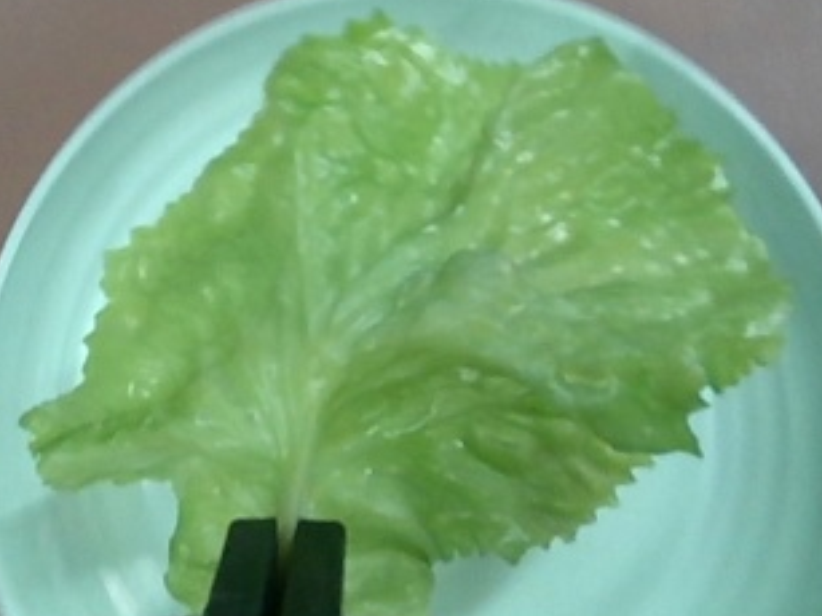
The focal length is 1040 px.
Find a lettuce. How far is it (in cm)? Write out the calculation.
Pixel: (456, 290)
Edge pixels: (184, 602), (641, 80)
Size in the image = sqrt((641 - 184)^2 + (602 - 80)^2) = 694 px
Actual size ≈ 12.1 cm
Distance from the camera = focal length * actual size / size in the image = 1040 * 12.1 / 694 = 18.1 cm
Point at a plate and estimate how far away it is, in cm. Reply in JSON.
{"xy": [710, 598], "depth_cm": 22.3}
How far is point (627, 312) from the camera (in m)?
0.173
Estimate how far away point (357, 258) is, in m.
0.178
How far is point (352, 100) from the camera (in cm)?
18.6
